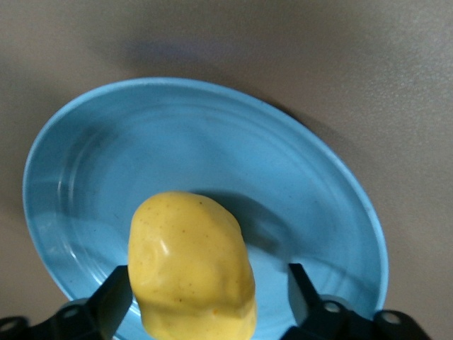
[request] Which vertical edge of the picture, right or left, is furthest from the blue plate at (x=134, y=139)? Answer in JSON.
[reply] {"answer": "right"}
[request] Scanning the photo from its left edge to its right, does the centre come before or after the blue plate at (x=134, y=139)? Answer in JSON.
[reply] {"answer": "after"}
